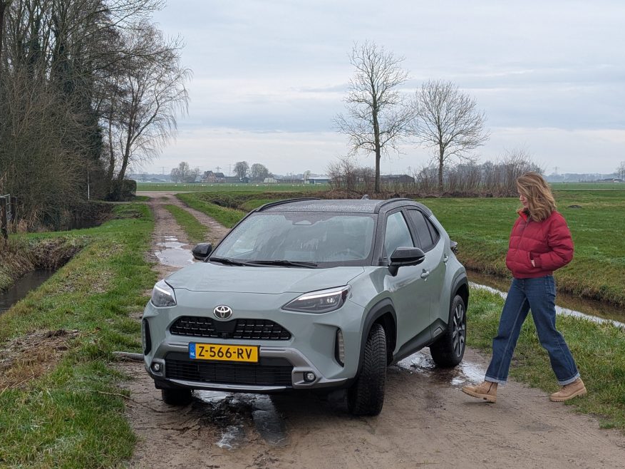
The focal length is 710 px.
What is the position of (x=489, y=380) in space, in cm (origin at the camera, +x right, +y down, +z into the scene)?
(158, 130, 630)

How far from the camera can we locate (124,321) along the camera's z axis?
31.1 feet

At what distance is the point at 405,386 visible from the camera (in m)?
6.74

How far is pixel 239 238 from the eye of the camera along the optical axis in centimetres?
665

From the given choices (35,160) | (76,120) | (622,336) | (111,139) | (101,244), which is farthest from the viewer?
(111,139)

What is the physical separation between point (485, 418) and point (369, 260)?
5.28 ft

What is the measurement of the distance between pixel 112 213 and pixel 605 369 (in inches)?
1482

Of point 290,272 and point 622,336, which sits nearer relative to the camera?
point 290,272

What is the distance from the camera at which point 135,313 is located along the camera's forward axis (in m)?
10.5

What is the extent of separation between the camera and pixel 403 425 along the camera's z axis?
554cm

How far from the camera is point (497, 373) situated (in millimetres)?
6285

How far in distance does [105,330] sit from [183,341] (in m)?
3.72

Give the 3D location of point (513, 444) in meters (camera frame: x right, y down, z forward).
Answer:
(1.47, 1.53, 5.18)

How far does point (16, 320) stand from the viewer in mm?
10053

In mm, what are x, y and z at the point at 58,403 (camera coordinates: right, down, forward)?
(-1948, 1294, 5396)

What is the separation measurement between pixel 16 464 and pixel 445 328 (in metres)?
4.33

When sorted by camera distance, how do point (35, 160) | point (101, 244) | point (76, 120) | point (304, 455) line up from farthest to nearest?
point (76, 120) → point (35, 160) → point (101, 244) → point (304, 455)

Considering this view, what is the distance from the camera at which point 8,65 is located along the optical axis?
2863cm

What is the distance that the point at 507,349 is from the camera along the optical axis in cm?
631

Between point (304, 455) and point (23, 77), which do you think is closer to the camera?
point (304, 455)

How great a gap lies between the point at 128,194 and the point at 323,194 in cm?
1529

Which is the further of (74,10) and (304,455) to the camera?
(74,10)

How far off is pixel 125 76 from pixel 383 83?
27.8 m
